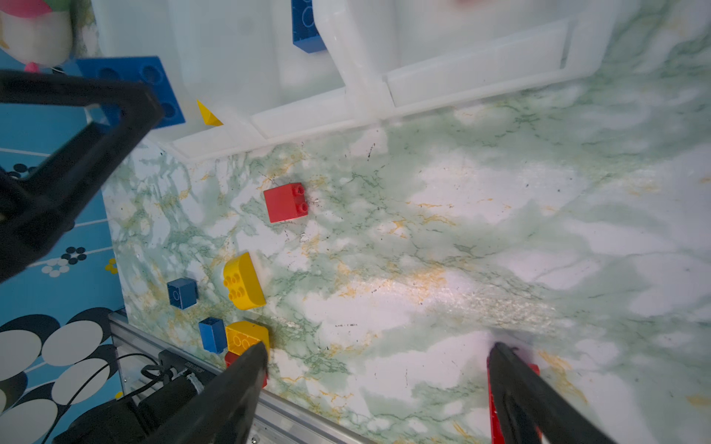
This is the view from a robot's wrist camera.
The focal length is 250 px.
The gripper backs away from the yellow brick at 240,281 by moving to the right.
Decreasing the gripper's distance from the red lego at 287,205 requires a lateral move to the left.
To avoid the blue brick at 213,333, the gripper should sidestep right.
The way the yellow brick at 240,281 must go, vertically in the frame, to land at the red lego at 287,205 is up.
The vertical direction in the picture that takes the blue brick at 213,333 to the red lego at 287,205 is up.
